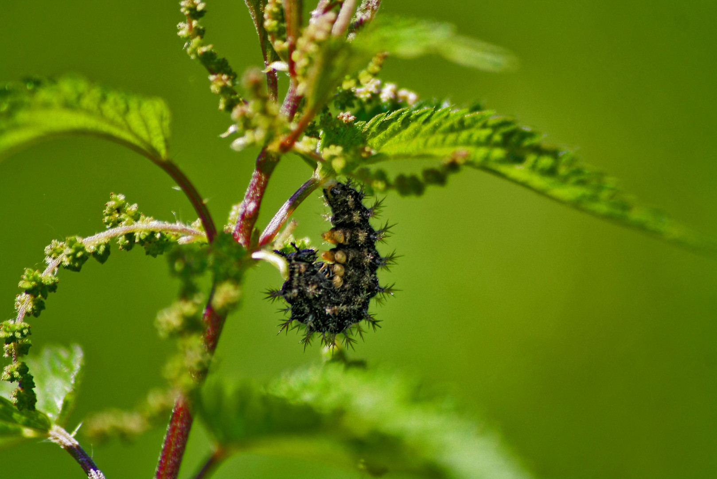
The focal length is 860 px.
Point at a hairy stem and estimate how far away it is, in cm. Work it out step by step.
Position in the image: (261, 179)
Edges: (238, 241), (294, 83)
Span in pixels = sqrt((294 - 238)^2 + (241 - 83)^2) = 168 px
Physical span ≈ 2.1 cm
Depth = focal length * physical span / span in pixels = 860 * 2.1 / 168 = 10.8 cm
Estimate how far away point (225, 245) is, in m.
0.10
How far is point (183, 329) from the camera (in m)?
0.09
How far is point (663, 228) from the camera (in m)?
0.09
